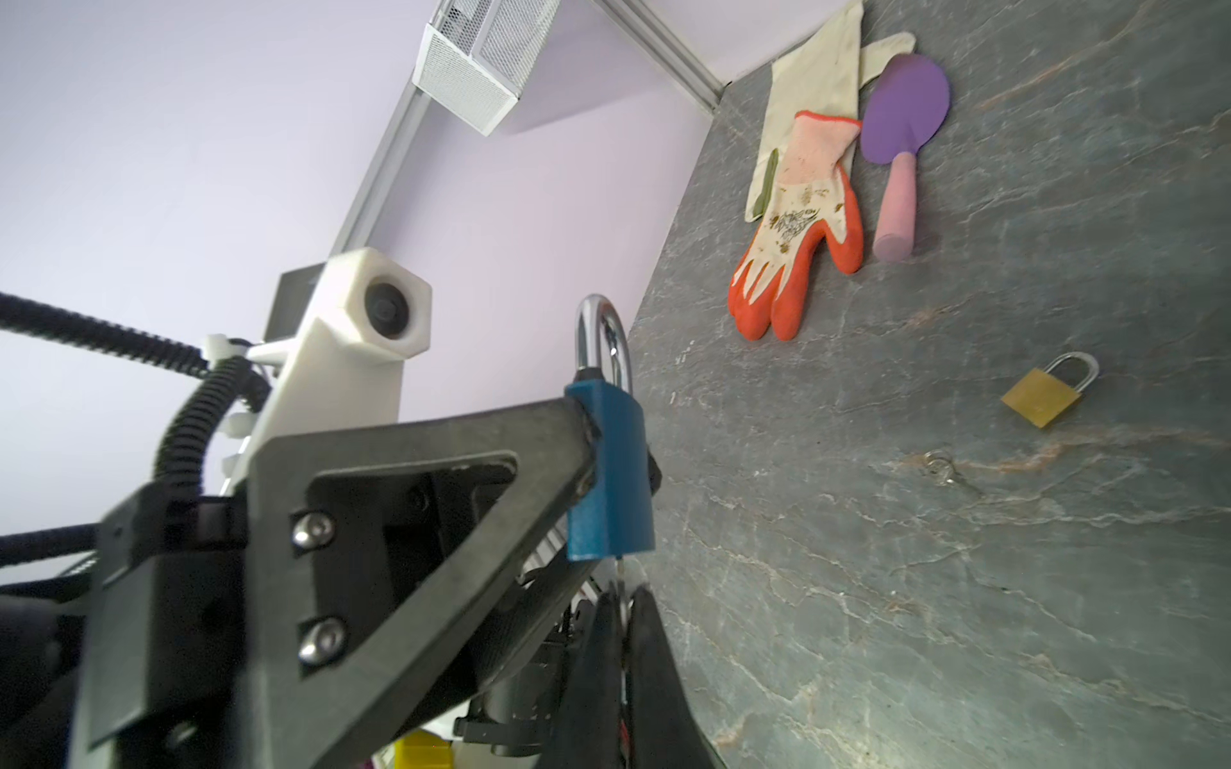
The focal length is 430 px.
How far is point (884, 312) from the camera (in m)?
0.342
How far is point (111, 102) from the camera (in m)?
0.441
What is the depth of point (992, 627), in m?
0.230
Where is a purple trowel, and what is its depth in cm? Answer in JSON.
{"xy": [908, 105], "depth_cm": 38.2}
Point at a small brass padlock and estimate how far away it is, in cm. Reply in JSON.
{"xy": [1040, 396], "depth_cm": 23.9}
